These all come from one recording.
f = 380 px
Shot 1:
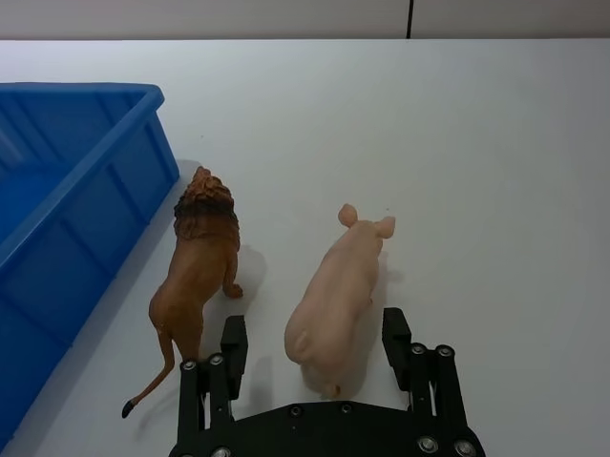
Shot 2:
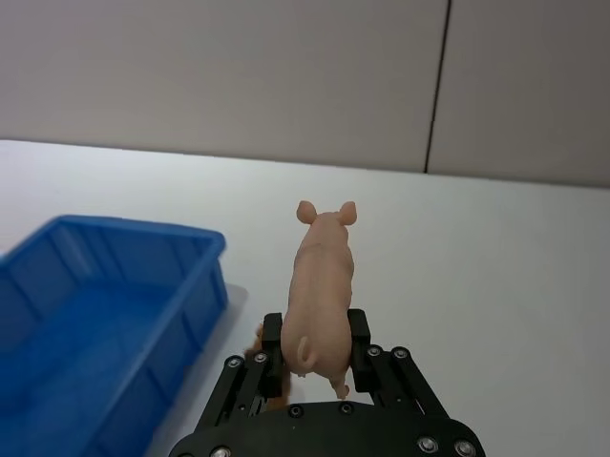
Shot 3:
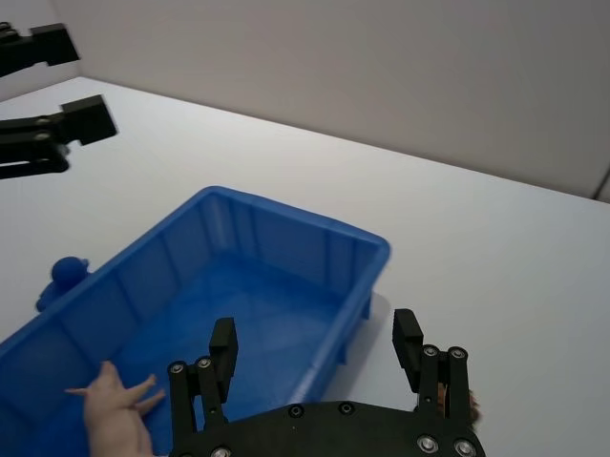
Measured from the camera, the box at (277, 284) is 343 mm away.
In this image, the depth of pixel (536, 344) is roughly 293 mm.
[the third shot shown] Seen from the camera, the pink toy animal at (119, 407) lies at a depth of 226 mm.
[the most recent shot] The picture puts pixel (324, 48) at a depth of 499 mm.
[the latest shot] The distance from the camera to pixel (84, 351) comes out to 264 mm.
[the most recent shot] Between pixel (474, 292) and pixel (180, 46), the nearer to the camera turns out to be pixel (474, 292).
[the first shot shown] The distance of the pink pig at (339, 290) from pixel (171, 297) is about 75 mm.
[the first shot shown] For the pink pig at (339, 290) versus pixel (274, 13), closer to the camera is the pink pig at (339, 290).
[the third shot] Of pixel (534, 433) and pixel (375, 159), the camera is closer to pixel (534, 433).
